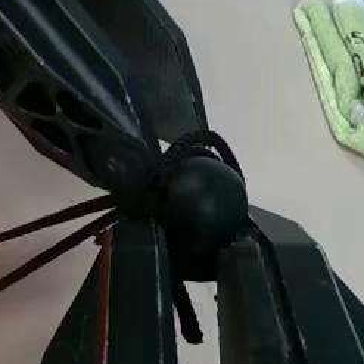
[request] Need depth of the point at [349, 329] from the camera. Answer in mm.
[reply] The point at [349, 329] sits about 68 mm away.
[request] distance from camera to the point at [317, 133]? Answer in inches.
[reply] It's roughly 16.6 in from the lens.
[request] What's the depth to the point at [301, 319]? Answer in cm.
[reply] Its depth is about 6.8 cm.
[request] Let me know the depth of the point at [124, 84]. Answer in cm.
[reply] Maybe 10.9 cm.
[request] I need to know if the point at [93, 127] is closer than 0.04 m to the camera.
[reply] no
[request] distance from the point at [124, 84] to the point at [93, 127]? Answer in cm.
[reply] Estimated: 1.0 cm.
